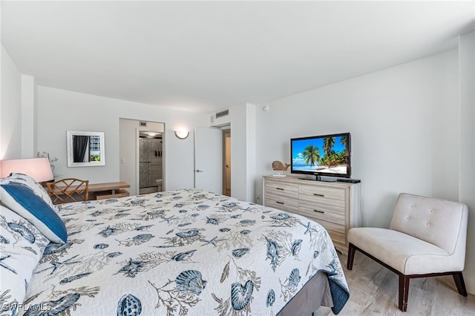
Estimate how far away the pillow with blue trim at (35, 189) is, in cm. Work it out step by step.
Edge pixels: (2, 180), (54, 207)
Real size ≈ 42.9 cm
Size in the image = sqrt((54 - 2)^2 + (207 - 180)^2) = 59 px
Focal length ≈ 200 px
Depth = focal length * real size / size in the image = 200 * 42.9 / 59 = 145.4 cm
